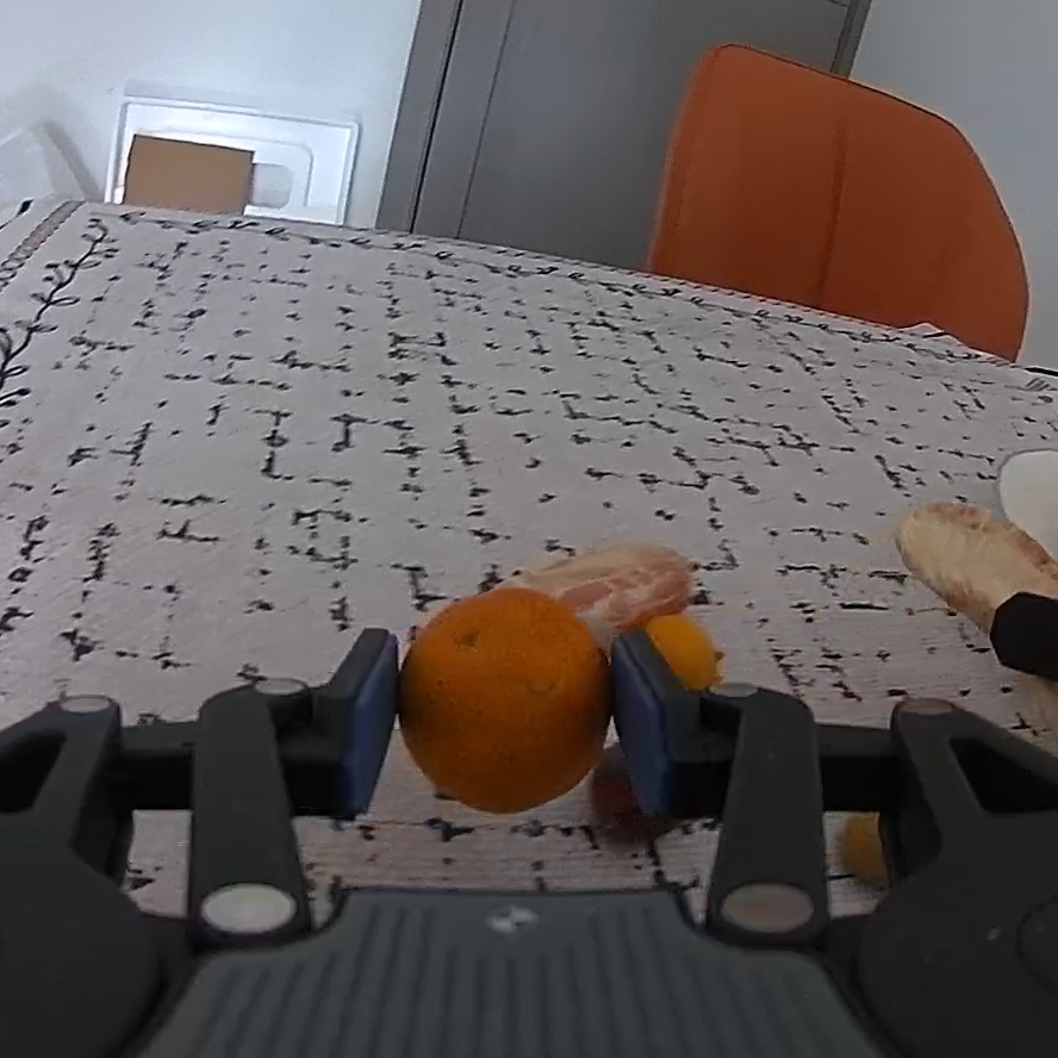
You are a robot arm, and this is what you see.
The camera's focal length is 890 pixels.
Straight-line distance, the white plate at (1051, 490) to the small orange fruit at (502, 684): 33cm.
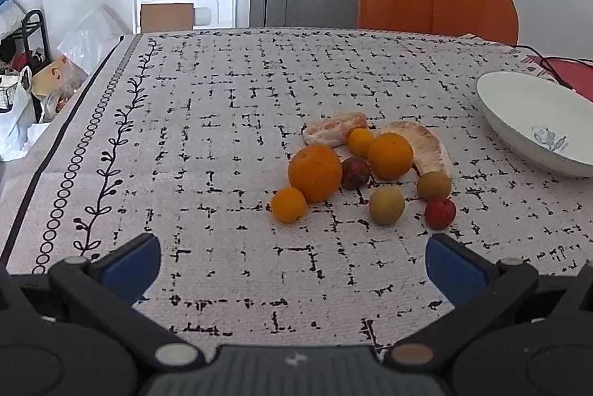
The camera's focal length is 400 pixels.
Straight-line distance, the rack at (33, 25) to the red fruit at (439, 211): 188cm.
